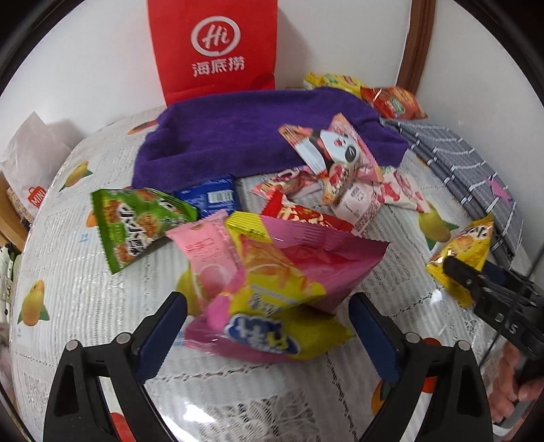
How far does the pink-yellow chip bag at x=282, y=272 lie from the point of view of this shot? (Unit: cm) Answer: It's 9.3 cm away.
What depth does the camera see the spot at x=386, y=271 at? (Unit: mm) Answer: 153 mm from the camera.
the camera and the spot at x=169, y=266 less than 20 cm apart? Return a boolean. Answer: true
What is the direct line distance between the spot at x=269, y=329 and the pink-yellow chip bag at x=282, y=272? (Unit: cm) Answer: 2.6 cm
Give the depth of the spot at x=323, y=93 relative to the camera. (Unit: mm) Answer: Close to 321 mm.
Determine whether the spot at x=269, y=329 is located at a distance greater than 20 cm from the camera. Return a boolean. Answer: false
